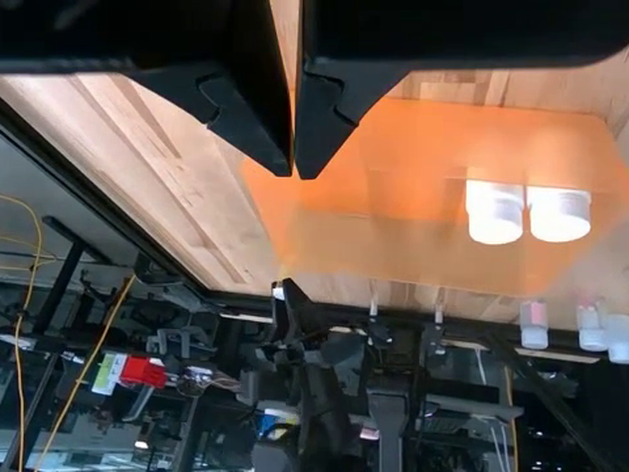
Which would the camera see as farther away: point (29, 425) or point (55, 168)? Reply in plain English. Between point (29, 425) and point (55, 168), the object deeper in the scene is point (29, 425).
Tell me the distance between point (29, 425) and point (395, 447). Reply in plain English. In the real scene, point (29, 425) and point (395, 447) are separated by 3702 mm, point to point.
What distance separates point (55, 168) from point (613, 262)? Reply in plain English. Taking depth into account, point (55, 168) and point (613, 262) are 619 mm apart.
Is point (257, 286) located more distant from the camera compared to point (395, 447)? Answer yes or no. Yes
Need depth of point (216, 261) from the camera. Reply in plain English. From where the picture was taken, point (216, 261) is about 669 mm away.
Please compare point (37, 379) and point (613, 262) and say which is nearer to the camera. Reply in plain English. In the comparison between point (37, 379) and point (613, 262), the closer to the camera is point (613, 262).
